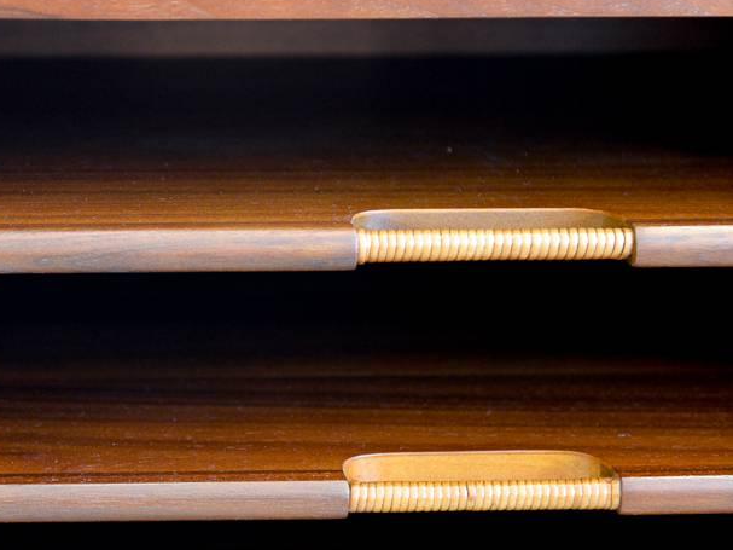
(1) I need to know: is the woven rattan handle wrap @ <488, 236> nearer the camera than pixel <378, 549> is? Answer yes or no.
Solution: yes
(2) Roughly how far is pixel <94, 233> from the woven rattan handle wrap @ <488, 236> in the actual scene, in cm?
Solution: 15.8cm
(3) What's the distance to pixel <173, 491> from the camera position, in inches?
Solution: 45.4in
